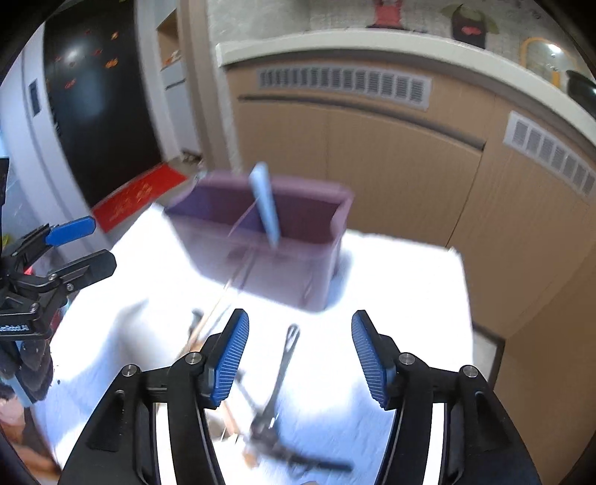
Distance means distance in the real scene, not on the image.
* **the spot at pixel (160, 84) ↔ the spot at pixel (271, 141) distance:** 1687 millimetres
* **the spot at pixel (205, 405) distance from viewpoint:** 61 millimetres
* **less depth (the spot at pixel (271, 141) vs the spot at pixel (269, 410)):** the spot at pixel (269, 410)
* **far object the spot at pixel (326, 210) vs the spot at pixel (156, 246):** the spot at pixel (156, 246)
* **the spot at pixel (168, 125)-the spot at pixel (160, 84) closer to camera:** the spot at pixel (160, 84)
